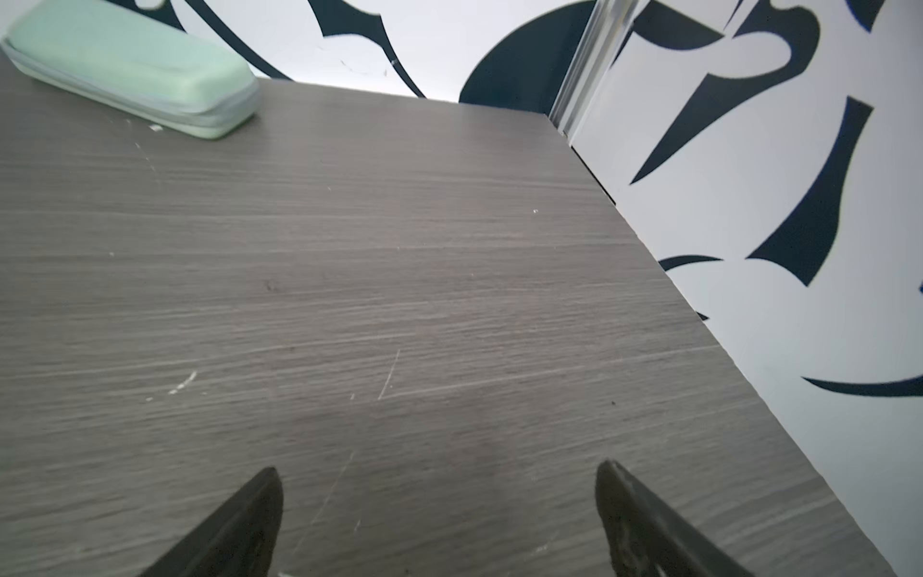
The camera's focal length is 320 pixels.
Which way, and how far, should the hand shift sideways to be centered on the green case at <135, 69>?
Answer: Best guess: 22.3 centimeters to the left.
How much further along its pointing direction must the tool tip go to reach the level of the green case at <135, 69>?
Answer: Still 20.0 centimeters.
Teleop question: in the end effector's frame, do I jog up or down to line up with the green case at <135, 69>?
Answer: It's up in the gripper's frame.
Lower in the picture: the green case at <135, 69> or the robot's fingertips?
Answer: In the picture, the robot's fingertips appear lower than the green case at <135, 69>.
